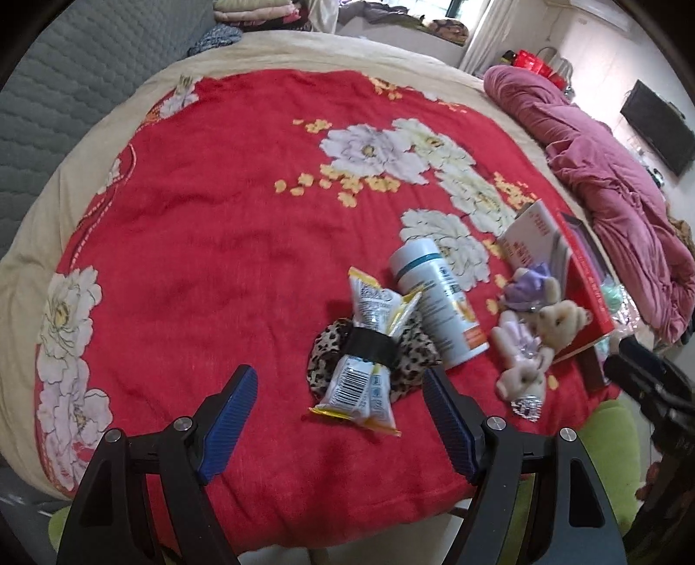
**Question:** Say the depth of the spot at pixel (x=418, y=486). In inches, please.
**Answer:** 6.2

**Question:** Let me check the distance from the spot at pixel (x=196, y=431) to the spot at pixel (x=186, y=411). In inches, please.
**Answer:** 4.3

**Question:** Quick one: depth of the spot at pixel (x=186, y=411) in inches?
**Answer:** 6.0

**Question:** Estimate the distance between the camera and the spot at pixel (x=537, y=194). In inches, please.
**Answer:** 16.7

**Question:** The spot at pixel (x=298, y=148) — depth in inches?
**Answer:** 12.5

